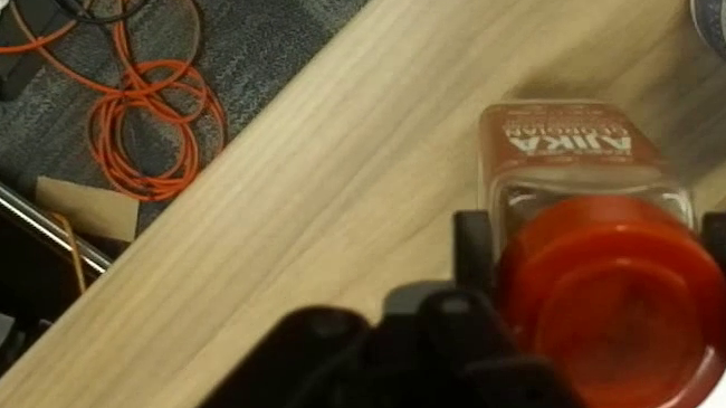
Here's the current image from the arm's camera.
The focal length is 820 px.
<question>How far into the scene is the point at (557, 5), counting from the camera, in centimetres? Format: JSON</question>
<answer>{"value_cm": 25.1}</answer>
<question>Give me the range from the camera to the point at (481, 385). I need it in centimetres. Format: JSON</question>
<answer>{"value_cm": 9.8}</answer>
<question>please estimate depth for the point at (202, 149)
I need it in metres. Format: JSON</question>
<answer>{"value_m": 1.454}</answer>
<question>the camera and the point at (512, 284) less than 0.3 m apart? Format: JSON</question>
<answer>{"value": true}</answer>
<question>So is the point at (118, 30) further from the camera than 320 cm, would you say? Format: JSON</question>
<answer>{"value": false}</answer>
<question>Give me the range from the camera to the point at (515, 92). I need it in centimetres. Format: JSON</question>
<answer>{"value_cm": 26.3}</answer>
